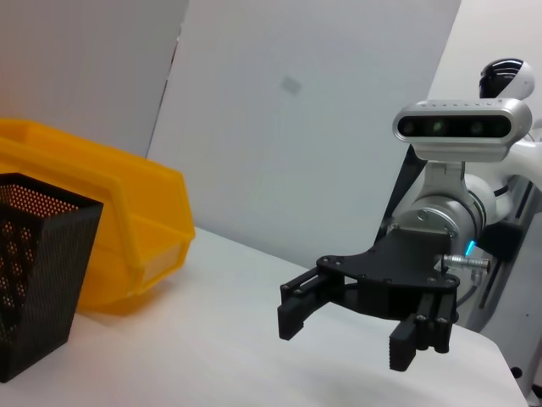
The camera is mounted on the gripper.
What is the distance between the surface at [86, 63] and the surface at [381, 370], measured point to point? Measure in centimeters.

48.8

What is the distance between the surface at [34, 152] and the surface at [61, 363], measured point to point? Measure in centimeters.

17.0

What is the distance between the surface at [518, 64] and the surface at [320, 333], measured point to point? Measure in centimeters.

174.6

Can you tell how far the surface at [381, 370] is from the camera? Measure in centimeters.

51.1

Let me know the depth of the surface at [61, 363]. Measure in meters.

0.359

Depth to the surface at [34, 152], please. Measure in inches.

16.5

